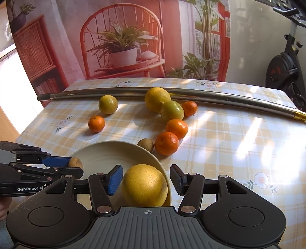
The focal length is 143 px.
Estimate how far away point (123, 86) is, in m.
0.447
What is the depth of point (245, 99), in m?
0.273
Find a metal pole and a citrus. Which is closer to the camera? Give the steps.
Metal pole: pixel (210, 96), depth ≈ 30.2 cm
Citrus: pixel (144, 185), depth ≈ 14.5 cm
Comparison: 14.5 < 30.2
Closer to the camera: citrus
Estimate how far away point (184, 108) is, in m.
0.284
